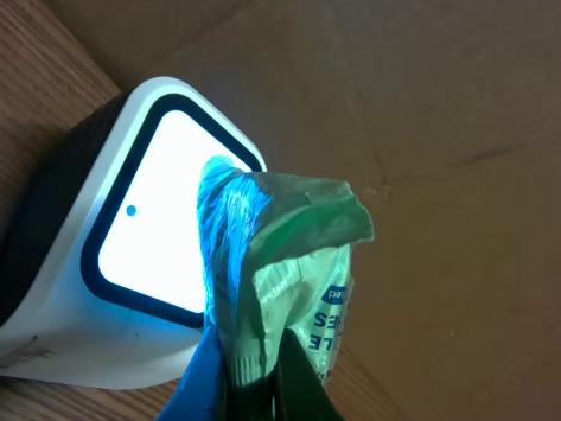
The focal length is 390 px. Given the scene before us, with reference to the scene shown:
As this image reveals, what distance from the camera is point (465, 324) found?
347mm

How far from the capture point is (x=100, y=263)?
12.5cm

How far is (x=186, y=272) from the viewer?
15.2cm

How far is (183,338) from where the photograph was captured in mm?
151

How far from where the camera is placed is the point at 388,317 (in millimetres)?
364

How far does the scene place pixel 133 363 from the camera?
0.478 feet

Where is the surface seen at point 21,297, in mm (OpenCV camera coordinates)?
(-79, 27, 114)

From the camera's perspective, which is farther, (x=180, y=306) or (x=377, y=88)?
(x=377, y=88)

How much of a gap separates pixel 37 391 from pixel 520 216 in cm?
28.6

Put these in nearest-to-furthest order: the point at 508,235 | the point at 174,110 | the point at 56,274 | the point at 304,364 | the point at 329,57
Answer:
the point at 304,364 → the point at 56,274 → the point at 174,110 → the point at 329,57 → the point at 508,235

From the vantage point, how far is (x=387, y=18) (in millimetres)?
191

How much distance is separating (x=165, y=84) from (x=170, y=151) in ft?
0.081

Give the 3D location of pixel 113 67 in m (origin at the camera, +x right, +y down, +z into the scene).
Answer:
(-0.104, -0.090, 0.234)

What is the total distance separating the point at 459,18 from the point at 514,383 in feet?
1.212

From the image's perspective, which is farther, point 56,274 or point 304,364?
point 56,274

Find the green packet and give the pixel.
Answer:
(291, 269)

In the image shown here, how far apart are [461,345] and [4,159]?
0.389 meters

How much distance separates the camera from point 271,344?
0.081m
